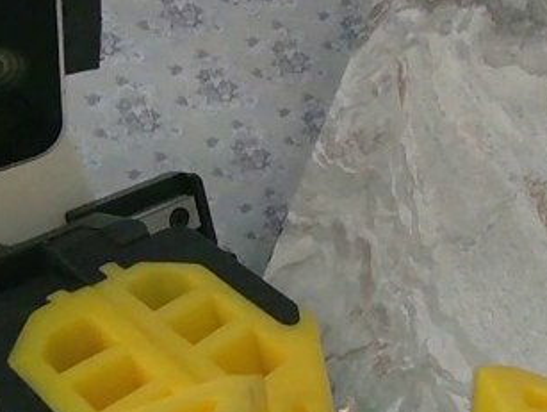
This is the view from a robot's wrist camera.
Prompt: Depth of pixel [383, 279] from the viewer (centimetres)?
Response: approximately 54.5 centimetres

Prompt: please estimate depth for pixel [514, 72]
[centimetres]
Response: approximately 46.8 centimetres

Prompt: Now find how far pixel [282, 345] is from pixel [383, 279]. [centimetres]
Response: approximately 43.6 centimetres

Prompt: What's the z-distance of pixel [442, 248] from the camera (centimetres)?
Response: approximately 48.8 centimetres

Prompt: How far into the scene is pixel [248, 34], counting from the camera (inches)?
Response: approximately 28.6 inches

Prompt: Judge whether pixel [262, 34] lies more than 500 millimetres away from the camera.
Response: yes

